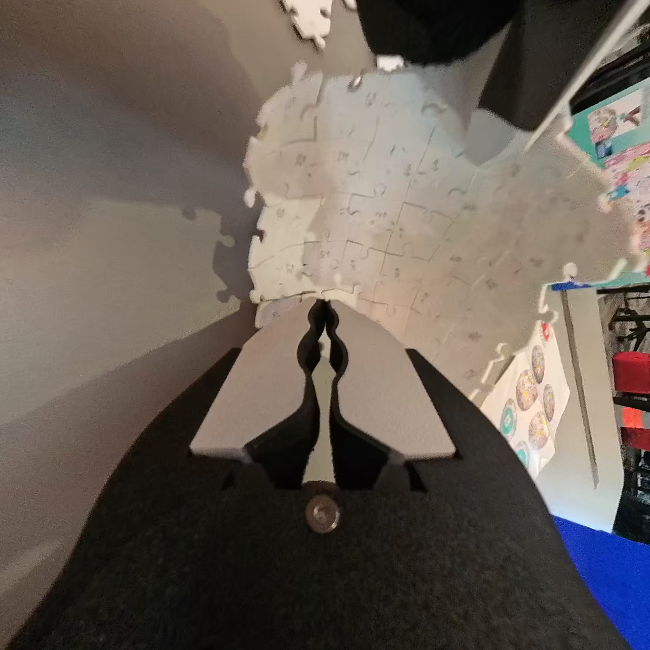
**Question:** Distance of the spot at column 149, row 104 from the lens?
**Answer:** The spot at column 149, row 104 has a depth from the camera of 111 mm.

**Question:** The spot at column 16, row 272 — depth?
**Answer:** From where the picture was taken, the spot at column 16, row 272 is about 88 mm away.

**Question:** Please compute the straight-line distance between the spot at column 167, row 521 and the spot at column 483, row 303.
**Answer:** The direct distance between the spot at column 167, row 521 and the spot at column 483, row 303 works out to 137 mm.

**Question:** farther from camera: the spot at column 271, row 163 or the spot at column 483, row 303?
**Answer:** Of the spot at column 271, row 163 and the spot at column 483, row 303, the one with the larger depth is the spot at column 483, row 303.

**Question:** Depth to the spot at column 167, row 521, please.
**Answer:** Relative to the camera, the spot at column 167, row 521 sits at a depth of 48 mm.

